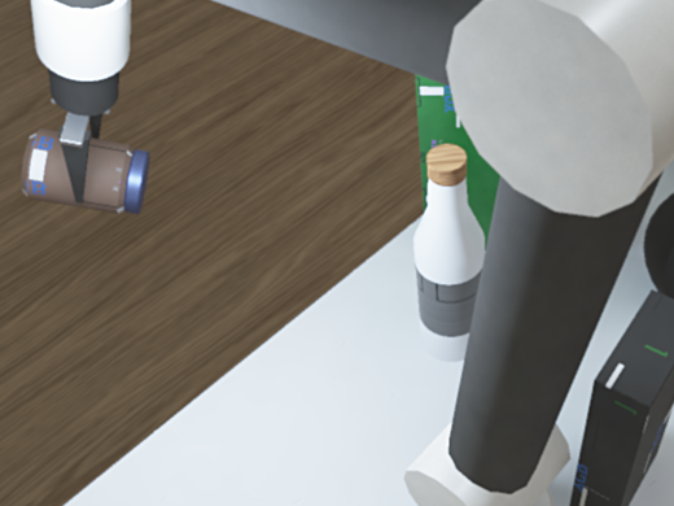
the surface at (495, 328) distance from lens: 41.0 centimeters
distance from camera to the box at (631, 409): 52.2 centimeters
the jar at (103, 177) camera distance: 84.1 centimeters
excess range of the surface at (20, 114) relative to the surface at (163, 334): 59.2 centimeters
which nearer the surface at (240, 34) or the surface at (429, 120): The surface at (429, 120)
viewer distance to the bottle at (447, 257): 68.2 centimeters
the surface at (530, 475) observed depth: 55.1 centimeters
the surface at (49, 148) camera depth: 83.5 centimeters
